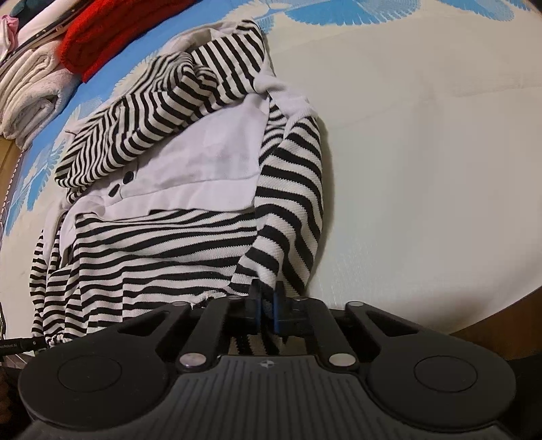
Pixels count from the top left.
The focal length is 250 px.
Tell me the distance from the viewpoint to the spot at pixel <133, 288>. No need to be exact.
~0.21 metres
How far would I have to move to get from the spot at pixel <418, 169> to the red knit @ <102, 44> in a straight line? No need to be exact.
~1.00 metres
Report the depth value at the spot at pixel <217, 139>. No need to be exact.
~0.24 metres
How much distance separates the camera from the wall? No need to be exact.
wall not found
